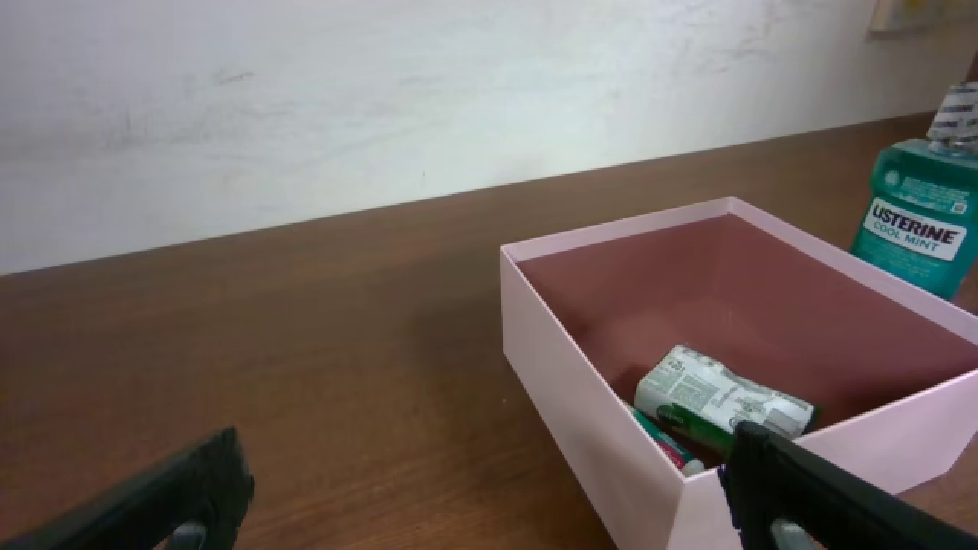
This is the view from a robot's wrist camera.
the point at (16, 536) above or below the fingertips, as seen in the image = below
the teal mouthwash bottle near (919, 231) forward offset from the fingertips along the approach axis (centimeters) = 24.1
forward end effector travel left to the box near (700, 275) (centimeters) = 28.9
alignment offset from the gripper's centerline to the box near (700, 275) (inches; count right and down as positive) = [6.7, 4.1]
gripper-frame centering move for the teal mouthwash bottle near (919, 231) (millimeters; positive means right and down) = [289, 46]
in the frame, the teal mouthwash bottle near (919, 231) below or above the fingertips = above
